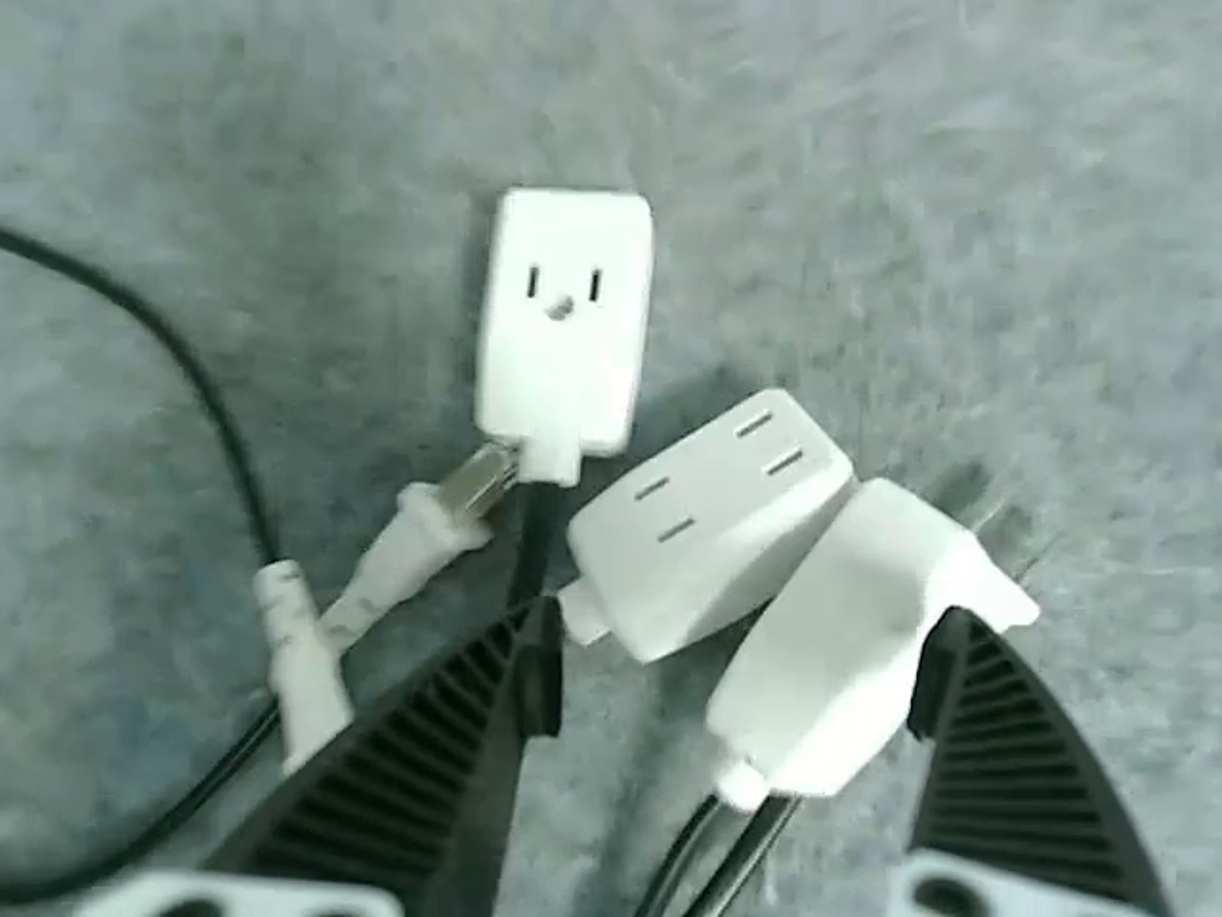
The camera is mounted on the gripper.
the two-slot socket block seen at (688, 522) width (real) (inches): 1.3
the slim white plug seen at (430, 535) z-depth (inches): 6.3
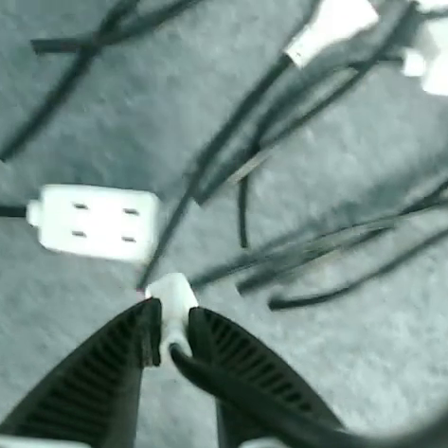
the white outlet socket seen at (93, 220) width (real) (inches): 1.3
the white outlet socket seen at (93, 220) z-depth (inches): 7.6
